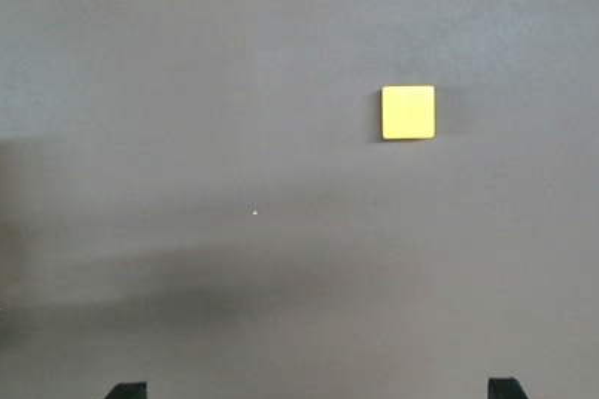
Operator: Range to the yellow cube in cm? Number only.
Robot: 55.5
Operator: How far should the hand move laterally to line up with the yellow cube in cm? Number only. Use signs: + is left.
Robot: -6.3
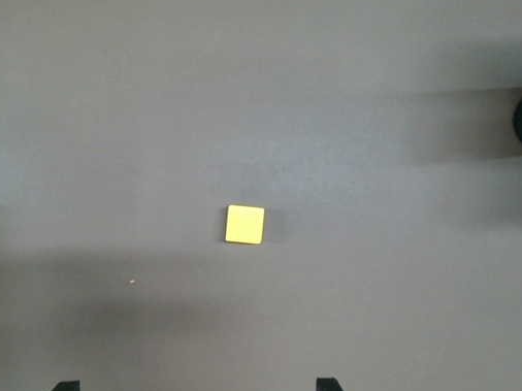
Operator: Range to the yellow cube in cm? Number only.
Robot: 55.5
Operator: How far should the hand move laterally to line up with the yellow cube in cm? Number only. Positive means left.
Robot: -4.2
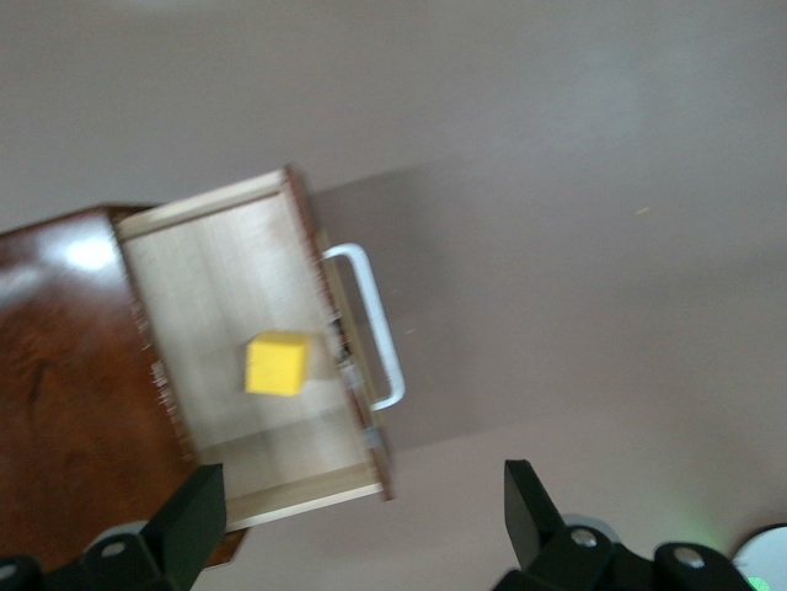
Operator: Range to the handle in cm? Number only.
Robot: 45.2
Operator: How far should the hand move laterally to line up with the handle in cm? Number only. Use signs: + is left.
Robot: 2.7
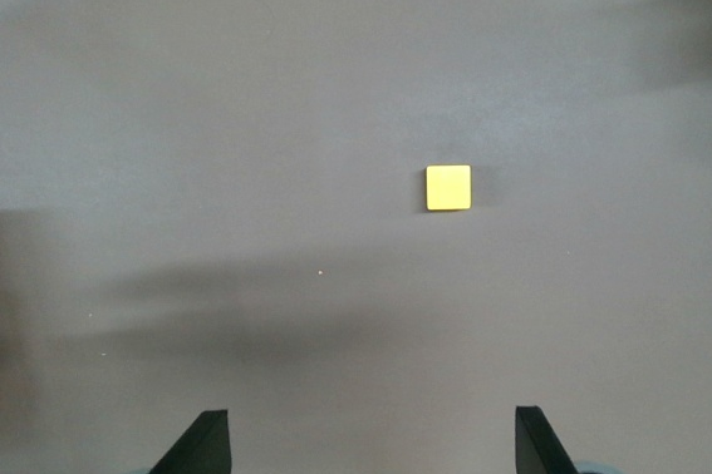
Operator: Range to the yellow cube in cm? Number only.
Robot: 55.8
Operator: How far should the hand move laterally to line up with the yellow cube in cm? Number only. Positive means left.
Robot: -6.3
